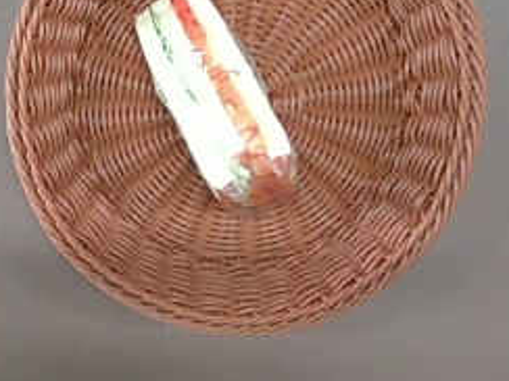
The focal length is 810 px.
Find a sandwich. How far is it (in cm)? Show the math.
Pixel: (215, 96)
Opposite edges: (173, 115), (252, 73)
Apparent span = sqrt((252 - 173)^2 + (115 - 73)^2) = 89 px
True span: about 5.0 cm
Distance = focal length * true span / apparent span = 810 * 5.0 / 89 = 45.5 cm
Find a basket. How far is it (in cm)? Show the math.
Pixel: (393, 190)
Opposite edges: (5, 89), (485, 89)
Apparent span = 485 - 5 = 480 px
True span: about 29.0 cm
Distance = focal length * true span / apparent span = 810 * 29.0 / 480 = 48.9 cm
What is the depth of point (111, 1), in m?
0.520
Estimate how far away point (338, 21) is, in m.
0.518
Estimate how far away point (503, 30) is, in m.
0.528
